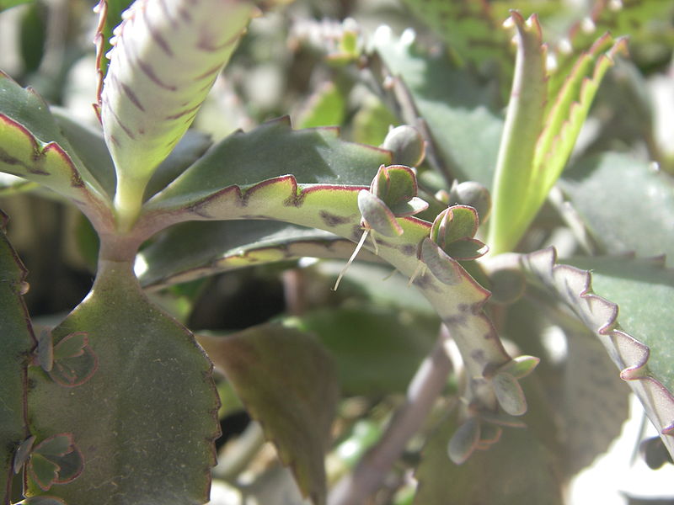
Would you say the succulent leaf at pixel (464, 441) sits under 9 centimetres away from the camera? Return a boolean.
False
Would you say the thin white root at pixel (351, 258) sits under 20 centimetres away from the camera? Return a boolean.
True
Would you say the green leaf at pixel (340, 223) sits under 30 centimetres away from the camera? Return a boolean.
True
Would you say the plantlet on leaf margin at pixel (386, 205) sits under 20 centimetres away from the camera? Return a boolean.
True
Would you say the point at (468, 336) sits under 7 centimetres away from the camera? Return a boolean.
False
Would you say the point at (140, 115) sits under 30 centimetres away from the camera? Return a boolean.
True
